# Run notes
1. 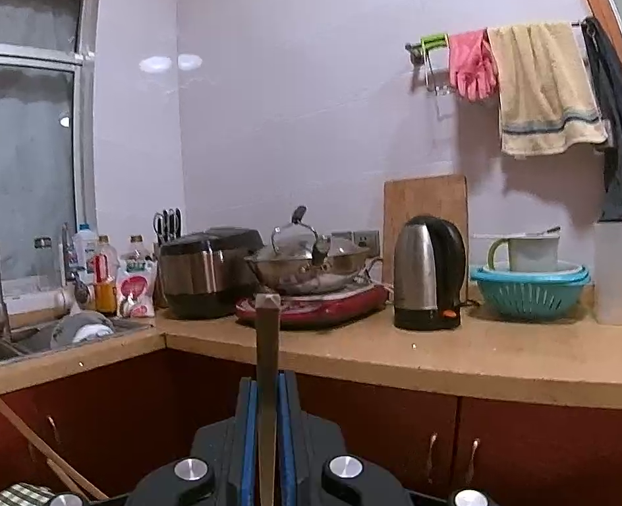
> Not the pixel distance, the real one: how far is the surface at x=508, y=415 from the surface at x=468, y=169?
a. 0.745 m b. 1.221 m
a
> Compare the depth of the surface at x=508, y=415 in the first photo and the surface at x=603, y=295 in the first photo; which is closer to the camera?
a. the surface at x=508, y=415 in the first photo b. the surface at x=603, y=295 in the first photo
a
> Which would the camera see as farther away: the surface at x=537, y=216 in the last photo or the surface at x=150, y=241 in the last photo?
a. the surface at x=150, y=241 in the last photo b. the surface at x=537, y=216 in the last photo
a
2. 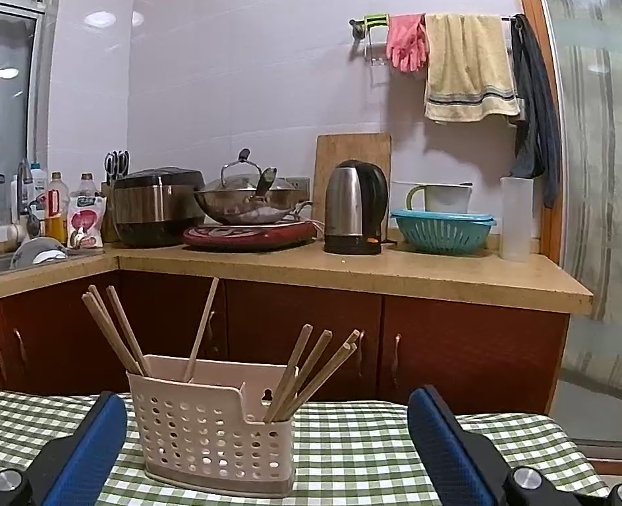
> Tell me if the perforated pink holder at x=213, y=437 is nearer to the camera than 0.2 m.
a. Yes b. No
b
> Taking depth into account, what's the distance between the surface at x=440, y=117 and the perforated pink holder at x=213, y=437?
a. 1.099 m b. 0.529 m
a
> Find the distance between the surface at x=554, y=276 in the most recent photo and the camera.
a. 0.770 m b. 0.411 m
a
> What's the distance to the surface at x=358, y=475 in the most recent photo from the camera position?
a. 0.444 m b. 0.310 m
a
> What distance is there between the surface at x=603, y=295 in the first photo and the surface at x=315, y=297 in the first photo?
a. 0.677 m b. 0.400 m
a
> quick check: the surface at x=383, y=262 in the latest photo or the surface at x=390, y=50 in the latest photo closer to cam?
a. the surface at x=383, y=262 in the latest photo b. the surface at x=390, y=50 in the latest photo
a
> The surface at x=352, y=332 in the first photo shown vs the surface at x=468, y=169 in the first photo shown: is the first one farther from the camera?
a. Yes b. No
b
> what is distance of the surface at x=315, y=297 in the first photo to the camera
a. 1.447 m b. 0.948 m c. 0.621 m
b
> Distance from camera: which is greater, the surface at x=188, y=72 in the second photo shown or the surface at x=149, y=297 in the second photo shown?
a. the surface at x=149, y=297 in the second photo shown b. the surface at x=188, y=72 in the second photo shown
b
